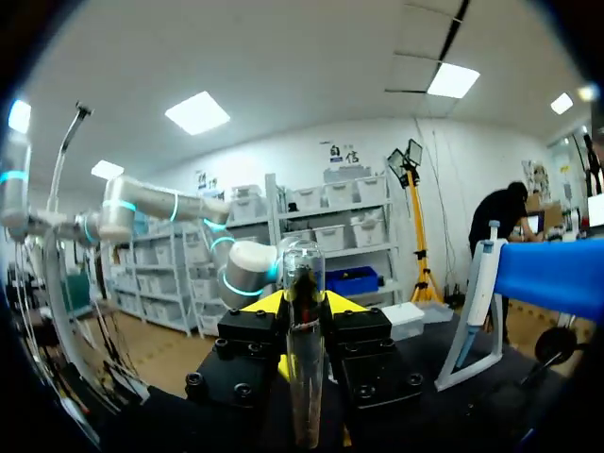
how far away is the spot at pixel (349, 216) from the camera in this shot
The image puts the spot at pixel (349, 216) at a depth of 2.21 metres.
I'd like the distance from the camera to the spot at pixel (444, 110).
The spot at pixel (444, 110) has a depth from the camera of 2.07 metres.
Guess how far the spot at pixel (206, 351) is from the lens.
The camera is separated from the spot at pixel (206, 351) by 1.60 metres.
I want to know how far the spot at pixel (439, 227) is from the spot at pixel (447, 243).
Going straight from the spot at pixel (439, 227) to the spot at pixel (447, 243) covers 0.25 metres.
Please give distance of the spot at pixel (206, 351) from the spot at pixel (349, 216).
Straight-line distance, the spot at pixel (206, 351) to the spot at pixel (349, 216): 2.22 metres.
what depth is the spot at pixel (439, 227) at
The distance between the lens and the spot at pixel (439, 227) is 2.11 metres.
